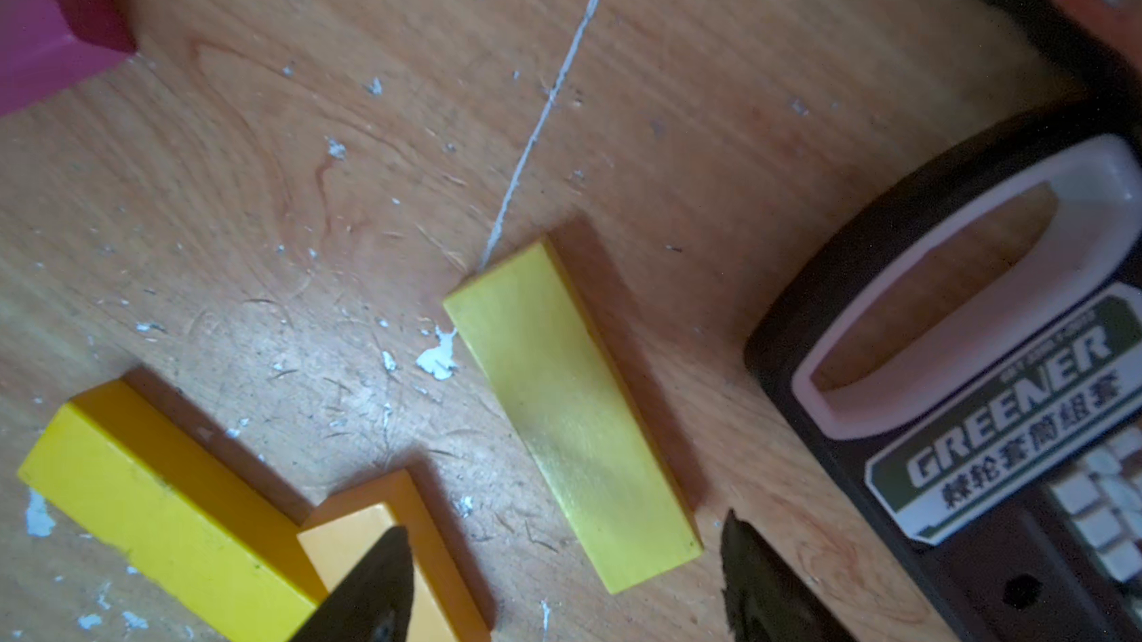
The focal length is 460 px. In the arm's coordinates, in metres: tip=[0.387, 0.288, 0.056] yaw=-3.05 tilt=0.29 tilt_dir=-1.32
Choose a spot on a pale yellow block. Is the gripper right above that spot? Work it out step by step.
Pale yellow block: at (566, 413)
Going straight down, the gripper lands at: (576, 484)
Offset right in the picture: about -0.002 m
Offset up in the picture: about 0.018 m
Picture right, in the arm's axes = (cos(yaw), sin(yaw)) = (cos(-3.05), sin(-3.05)) = (-0.996, -0.091)
Picture up, in the arm's axes = (-sin(yaw), cos(yaw)) = (0.091, -0.996)
Move = offset right * picture right + offset up * picture up = -0.002 * (-0.996, -0.091) + 0.018 * (0.091, -0.996) = (0.004, -0.018) m
Goal = tip + move = (0.387, 0.288) + (0.004, -0.018) = (0.391, 0.270) m
Distance to move = sqrt(0.004^2 + (-0.018)^2) = 0.018 m
Lined up (within 0.02 m)? 0.018 < 0.02, so yes
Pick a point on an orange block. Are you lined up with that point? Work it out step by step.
Orange block: at (441, 603)
Going straight down, the gripper lands at: (576, 484)
Offset right in the picture: about -0.037 m
Offset up in the picture: about -0.036 m
Picture right, in the arm's axes = (cos(yaw), sin(yaw)) = (cos(-3.05), sin(-3.05)) = (-0.996, -0.091)
Picture up, in the arm's axes = (-sin(yaw), cos(yaw)) = (0.091, -0.996)
Move = offset right * picture right + offset up * picture up = -0.037 * (-0.996, -0.091) + (-0.036) * (0.091, -0.996) = (0.034, 0.039) m
Goal = tip + move = (0.387, 0.288) + (0.034, 0.039) = (0.421, 0.327) m
Distance to move = sqrt(0.034^2 + 0.039^2) = 0.052 m
Lined up (within 0.02 m)? 0.052 >= 0.02, so no
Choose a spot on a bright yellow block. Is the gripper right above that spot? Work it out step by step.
Bright yellow block: at (163, 511)
Going straight down, the gripper lands at: (576, 484)
Offset right in the picture: about -0.115 m
Offset up in the picture: about -0.014 m
Picture right, in the arm's axes = (cos(yaw), sin(yaw)) = (cos(-3.05), sin(-3.05)) = (-0.996, -0.091)
Picture up, in the arm's axes = (-sin(yaw), cos(yaw)) = (0.091, -0.996)
Move = offset right * picture right + offset up * picture up = -0.115 * (-0.996, -0.091) + (-0.014) * (0.091, -0.996) = (0.113, 0.024) m
Goal = tip + move = (0.387, 0.288) + (0.113, 0.024) = (0.500, 0.312) m
Distance to move = sqrt(0.113^2 + 0.024^2) = 0.116 m
Lined up (within 0.02 m)? 0.116 >= 0.02, so no
